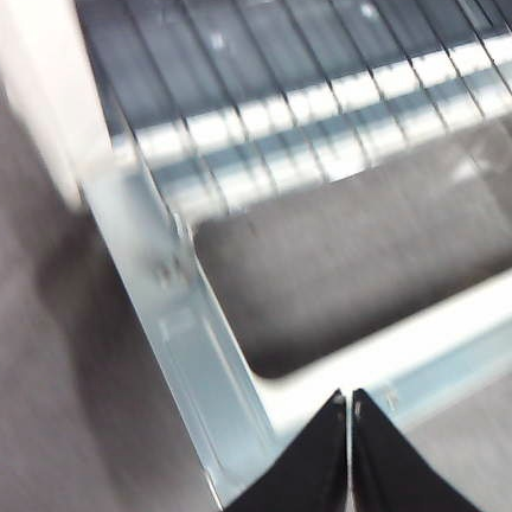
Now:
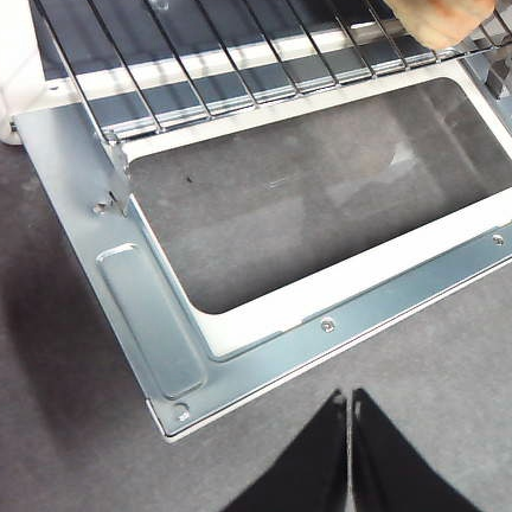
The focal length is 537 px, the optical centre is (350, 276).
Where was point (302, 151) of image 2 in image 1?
[368, 193]
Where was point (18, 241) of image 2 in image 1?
[88, 296]
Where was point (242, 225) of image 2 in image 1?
[304, 274]
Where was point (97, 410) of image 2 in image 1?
[160, 470]
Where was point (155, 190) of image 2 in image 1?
[219, 239]
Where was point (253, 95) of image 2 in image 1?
[317, 145]
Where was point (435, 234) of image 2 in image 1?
[506, 291]
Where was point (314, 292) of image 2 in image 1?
[375, 359]
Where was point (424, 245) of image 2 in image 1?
[494, 305]
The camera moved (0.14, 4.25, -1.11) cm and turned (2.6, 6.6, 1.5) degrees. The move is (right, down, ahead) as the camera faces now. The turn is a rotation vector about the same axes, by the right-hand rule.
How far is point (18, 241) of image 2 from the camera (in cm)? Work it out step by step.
Match in image 1: (88, 296)
Lens distortion: small
With the camera's turn undone = (88, 296) rotated by (-2.6, -6.6, -1.5) degrees = (6, 331)
Parallax in y = 331 - 241 = 90 px
Pixels from centre = 331 - 276 = 55 px
Depth = (focal length * move down - pixels from centre * move ahead) / parallax = (537 * 4.25 - 55 * (-1.11)) / 90 = (2282.25 - (-61.05)) / 90 = 2343.3 / 90 = 26.0 cm
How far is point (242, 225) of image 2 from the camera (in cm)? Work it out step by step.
Match in image 1: (304, 274)
Lens distortion: small
With the camera's turn undone = (304, 274) rotated by (-2.6, -6.6, -1.5) degrees = (241, 301)
Parallax in y = 301 - 225 = 76 px
Pixels from centre = 301 - 276 = 25 px
Depth = (focal length * move down - pixels from centre * move ahead) / parallax = (537 * 4.25 - 25 * (-1.11)) / 76 = (2282.25 - (-27.75)) / 76 = 2310 / 76 = 30.4 cm
